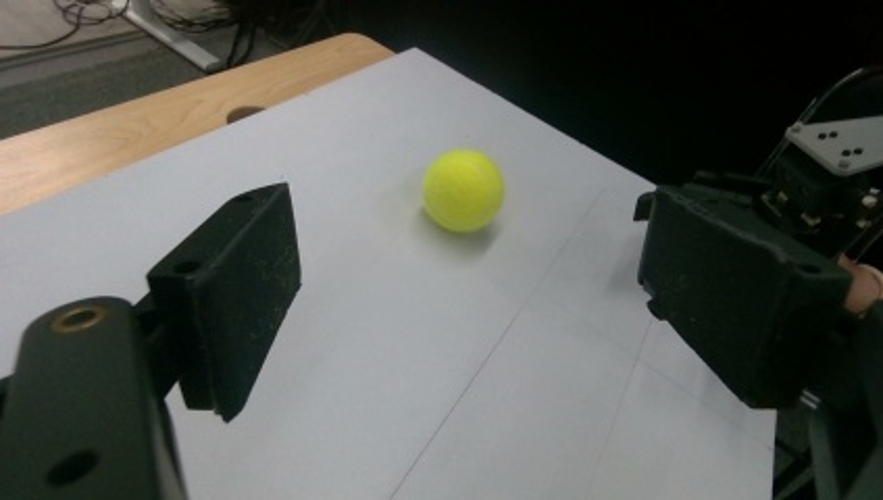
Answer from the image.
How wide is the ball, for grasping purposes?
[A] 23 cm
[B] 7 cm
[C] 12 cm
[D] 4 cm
[B]
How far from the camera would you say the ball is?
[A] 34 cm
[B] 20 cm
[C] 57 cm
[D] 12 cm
[A]
